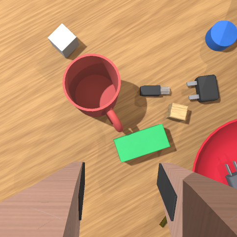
- nearest to tool tip (the block seen at 141,143 vs the plug seen at 153,91): block
- the cube seen at 64,40 relative to gripper (inches; count right and down and forward as positive): [-3, -2, 11]
- TCP lateral offset to the bowl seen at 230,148 (inches; positive means right): 8
- the bowl forward distance from tips along the gripper's pointing direction (inches): 9
- TCP lateral offset to the charger seen at 205,88 (inches; count right as positive): 6
- the mug depth along approach from fingertips (inches): 11
